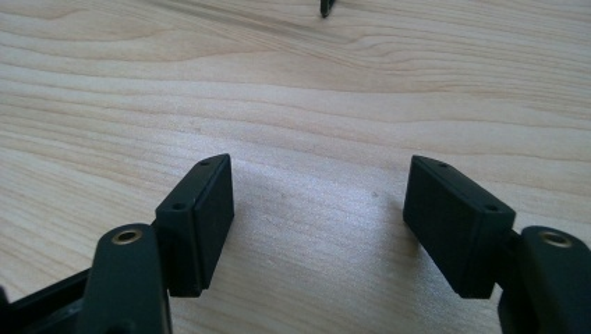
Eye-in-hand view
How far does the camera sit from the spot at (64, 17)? The depth is 0.160m.
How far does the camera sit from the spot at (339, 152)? The depth is 0.119m.
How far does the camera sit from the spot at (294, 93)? The depth is 0.133m.
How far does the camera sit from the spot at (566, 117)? The depth is 0.129m.
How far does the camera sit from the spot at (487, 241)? The depth is 0.065m.
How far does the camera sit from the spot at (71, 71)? The depth is 0.140m.
